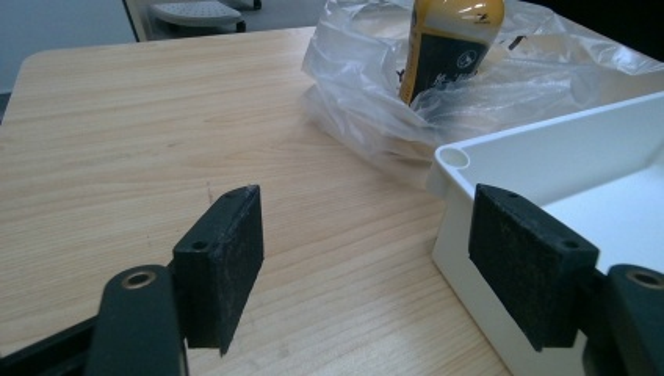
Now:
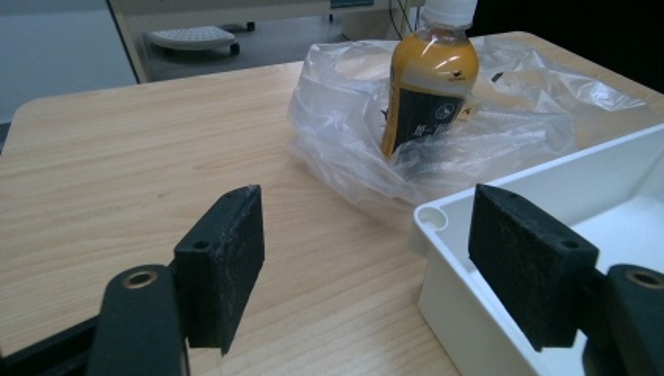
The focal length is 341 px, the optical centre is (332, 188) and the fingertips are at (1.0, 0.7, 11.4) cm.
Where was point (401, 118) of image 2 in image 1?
[421, 67]
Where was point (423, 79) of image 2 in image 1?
[447, 22]
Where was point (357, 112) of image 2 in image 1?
[376, 61]
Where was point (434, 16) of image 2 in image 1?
out of view
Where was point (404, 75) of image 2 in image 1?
[427, 20]
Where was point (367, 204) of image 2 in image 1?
[382, 156]
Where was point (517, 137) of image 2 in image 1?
[541, 85]
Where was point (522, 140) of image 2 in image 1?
[546, 88]
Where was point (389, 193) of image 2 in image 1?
[408, 136]
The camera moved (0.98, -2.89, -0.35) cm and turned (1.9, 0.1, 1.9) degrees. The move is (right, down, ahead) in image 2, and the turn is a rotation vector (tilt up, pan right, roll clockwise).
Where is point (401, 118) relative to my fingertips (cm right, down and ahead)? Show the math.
Same point in image 1: (421, 67)
Lens distortion: small
Without the rotation = (421, 67) rotated by (-1.9, -0.1, -1.9) degrees = (416, 77)
Shift in y = 77 - 118 = -41 px
Pixels from centre = 77 - 188 = -111 px
Depth = (focal length * move down - pixels from centre * move ahead) / shift = (341 * (-2.89) - (-111) * (-0.35)) / (-41) = (-985.49 - 38.85) / (-41) = -1024.34 / (-41) = 25.0 cm
Right of the camera = (x - centre x) * depth / focal length = (401 - 332) * 25.0 / 341 = 5.1 cm
Down from the camera = (y - centre y) * depth / focal length = (118 - 188) * 25.0 / 341 = -5.1 cm
From the fingertips = (right, down, depth) - fingertips = (5.1, -5.1, 25.0) - (1.0, 0.7, 11.4) = (4.1, -5.8, 13.6) cm
If I closed now, would that point be between the fingertips? no
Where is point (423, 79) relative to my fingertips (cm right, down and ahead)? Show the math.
Same point in image 1: (447, 22)
Lens distortion: small
Without the rotation = (447, 22) rotated by (-1.9, -0.1, -1.9) degrees = (439, 32)
Shift in y = 32 - 79 = -47 px
Pixels from centre = 32 - 188 = -156 px
Depth = (focal length * move down - pixels from centre * move ahead) / shift = (341 * (-2.89) - (-156) * (-0.35)) / (-47) = (-985.49 - 54.6) / (-47) = -1040.09 / (-47) = 22.1 cm
Right of the camera = (x - centre x) * depth / focal length = (423 - 332) * 22.1 / 341 = 5.9 cm
Down from the camera = (y - centre y) * depth / focal length = (79 - 188) * 22.1 / 341 = -7.1 cm
From the fingertips = (right, down, depth) - fingertips = (5.9, -7.1, 22.1) - (1.0, 0.7, 11.4) = (4.9, -7.8, 10.7) cm
If I closed now, would that point be between the fingertips? no
